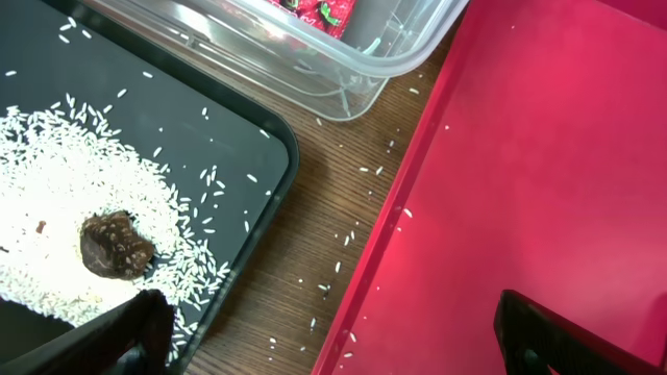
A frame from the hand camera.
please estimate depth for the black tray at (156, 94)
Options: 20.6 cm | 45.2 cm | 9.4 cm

20.6 cm

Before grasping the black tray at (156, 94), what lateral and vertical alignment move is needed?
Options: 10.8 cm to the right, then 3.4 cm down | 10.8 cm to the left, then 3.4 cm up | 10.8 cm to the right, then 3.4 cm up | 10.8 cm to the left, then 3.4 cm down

10.8 cm to the left, then 3.4 cm up

